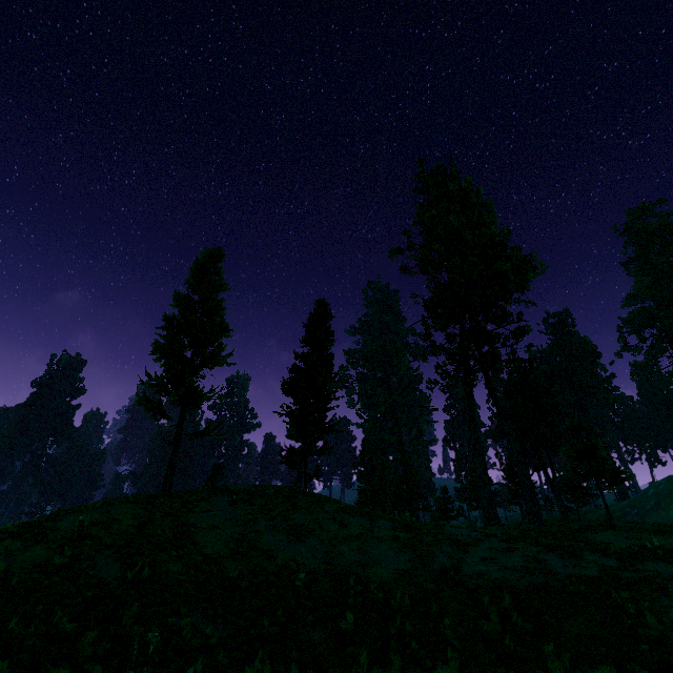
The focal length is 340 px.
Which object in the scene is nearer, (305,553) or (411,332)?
(305,553)

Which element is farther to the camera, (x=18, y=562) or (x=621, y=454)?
(x=621, y=454)

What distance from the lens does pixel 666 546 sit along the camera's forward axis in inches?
570

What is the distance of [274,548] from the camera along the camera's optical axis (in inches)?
537

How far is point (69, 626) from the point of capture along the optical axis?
6891 mm

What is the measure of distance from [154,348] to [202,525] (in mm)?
10057

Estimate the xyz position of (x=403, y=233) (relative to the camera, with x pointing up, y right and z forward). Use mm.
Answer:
(12349, 8043, 40531)

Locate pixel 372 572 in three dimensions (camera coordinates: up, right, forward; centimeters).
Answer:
(-888, 137, 1266)

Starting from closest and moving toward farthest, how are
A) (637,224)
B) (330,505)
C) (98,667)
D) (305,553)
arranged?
(98,667), (305,553), (330,505), (637,224)

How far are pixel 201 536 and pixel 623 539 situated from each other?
1924cm

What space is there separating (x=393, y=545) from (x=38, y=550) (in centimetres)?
1301

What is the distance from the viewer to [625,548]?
14.3 meters

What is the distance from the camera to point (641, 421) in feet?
244

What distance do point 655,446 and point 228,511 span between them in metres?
92.6

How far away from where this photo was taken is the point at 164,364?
18656 millimetres

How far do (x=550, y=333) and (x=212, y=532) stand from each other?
238 ft

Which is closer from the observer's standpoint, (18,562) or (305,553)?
(18,562)

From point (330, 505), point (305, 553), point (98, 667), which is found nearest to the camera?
point (98, 667)

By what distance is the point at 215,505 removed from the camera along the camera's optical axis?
15.8m

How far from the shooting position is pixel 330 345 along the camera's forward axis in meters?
29.4

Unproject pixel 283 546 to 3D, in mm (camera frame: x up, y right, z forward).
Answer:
(-8660, -2192, 13891)

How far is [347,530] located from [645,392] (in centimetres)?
8849

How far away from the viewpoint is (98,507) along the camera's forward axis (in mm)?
14211
